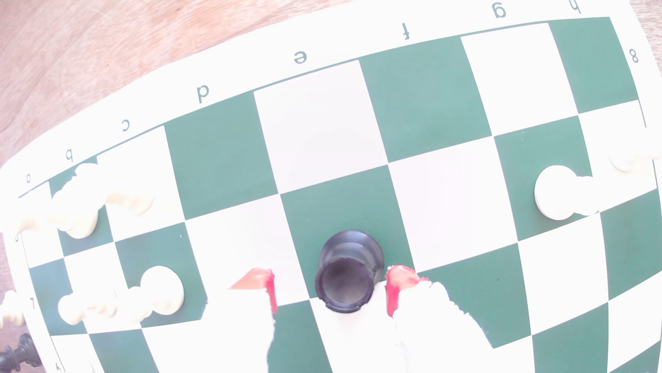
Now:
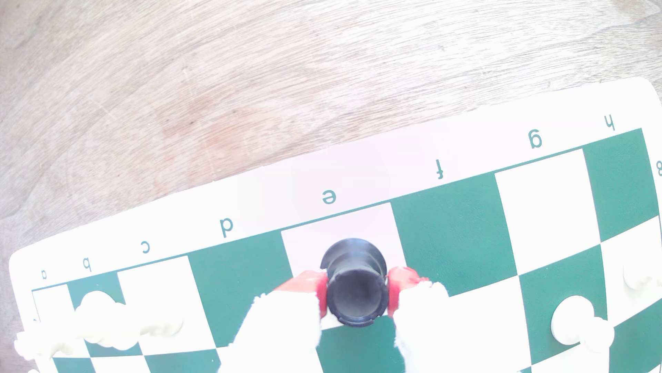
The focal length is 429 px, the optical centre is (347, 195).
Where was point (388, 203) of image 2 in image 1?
[356, 61]
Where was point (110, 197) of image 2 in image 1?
[98, 86]
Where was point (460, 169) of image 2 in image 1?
[426, 30]
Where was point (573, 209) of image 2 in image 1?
[545, 77]
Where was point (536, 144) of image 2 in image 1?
[500, 14]
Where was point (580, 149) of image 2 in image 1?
[546, 23]
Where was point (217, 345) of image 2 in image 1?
[186, 218]
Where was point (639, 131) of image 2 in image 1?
[607, 19]
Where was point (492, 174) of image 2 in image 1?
[458, 38]
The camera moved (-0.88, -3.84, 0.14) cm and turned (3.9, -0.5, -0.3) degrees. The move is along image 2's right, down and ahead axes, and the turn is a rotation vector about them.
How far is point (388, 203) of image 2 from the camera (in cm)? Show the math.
In image 1: (356, 61)
Lens distortion: small
With the camera's turn undone = (356, 61) rotated by (-3.9, 0.5, 0.3) degrees = (360, 92)
Shift in y = 92 - 203 = -111 px
Pixels from centre = 92 - 195 = -103 px
Depth = (focal length × move down - pixels from centre × move ahead) / shift = (429 × (-3.84) - (-103) × 0.14) / (-111) = (-1647.36 - (-14.42)) / (-111) = -1632.94 / (-111) = 14.7 cm
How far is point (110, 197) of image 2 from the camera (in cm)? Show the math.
In image 1: (98, 86)
Lens distortion: too large to triangulate
Estimated depth ≈ 15.0 cm
